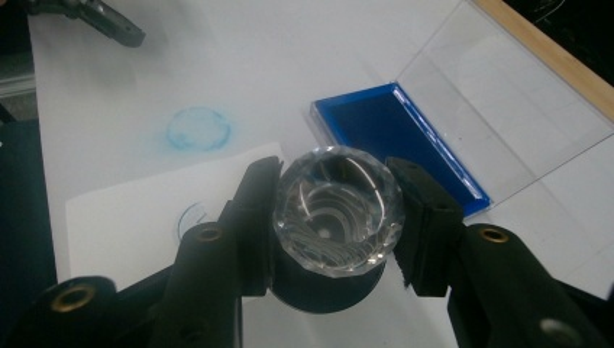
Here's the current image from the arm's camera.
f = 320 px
Prompt: What does the round blue imprint at (199, 129) measure across? [centimetres] No need to be exact.
Response: 5

Prompt: How far is the round blue imprint at (199, 129) from where the picture was taken? [centimetres] No need to be exact.
Response: 25

